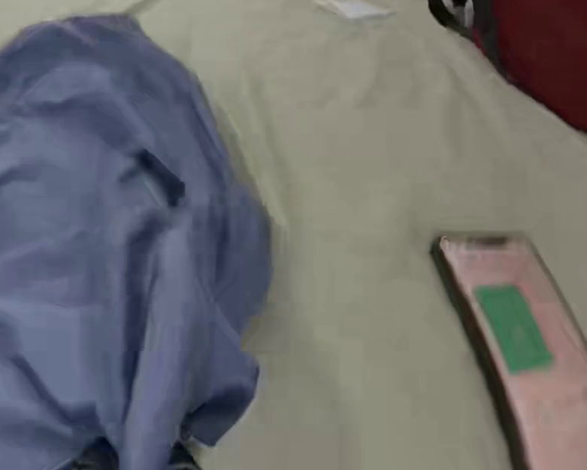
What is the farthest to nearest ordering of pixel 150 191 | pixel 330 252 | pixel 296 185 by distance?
1. pixel 296 185
2. pixel 330 252
3. pixel 150 191

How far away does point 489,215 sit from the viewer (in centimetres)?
27.3

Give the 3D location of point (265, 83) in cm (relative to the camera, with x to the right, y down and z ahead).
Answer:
(-1.8, -12.5, 34.8)

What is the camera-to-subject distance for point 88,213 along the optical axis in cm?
19.0

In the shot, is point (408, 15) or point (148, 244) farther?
point (408, 15)

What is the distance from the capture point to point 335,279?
211 millimetres

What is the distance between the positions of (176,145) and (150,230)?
0.256 ft

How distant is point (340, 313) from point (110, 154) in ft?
0.503

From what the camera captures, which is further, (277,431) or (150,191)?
(150,191)

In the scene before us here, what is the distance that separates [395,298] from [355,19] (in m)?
0.431

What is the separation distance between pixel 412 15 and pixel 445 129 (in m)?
0.335

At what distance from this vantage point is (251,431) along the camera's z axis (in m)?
0.149

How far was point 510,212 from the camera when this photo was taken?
0.280 metres

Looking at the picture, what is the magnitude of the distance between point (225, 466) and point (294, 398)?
39 mm

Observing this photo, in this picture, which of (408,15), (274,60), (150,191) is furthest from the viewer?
(408,15)

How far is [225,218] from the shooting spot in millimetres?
197

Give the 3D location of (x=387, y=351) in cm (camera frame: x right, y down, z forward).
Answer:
(4.4, 5.0, 18.8)

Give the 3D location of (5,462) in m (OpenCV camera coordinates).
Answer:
(-0.081, 0.069, 0.095)

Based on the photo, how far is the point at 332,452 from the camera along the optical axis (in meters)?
0.151

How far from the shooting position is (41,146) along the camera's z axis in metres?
0.228

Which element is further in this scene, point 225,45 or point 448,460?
point 225,45

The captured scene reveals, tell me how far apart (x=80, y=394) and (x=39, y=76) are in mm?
275

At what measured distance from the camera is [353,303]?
0.666 ft
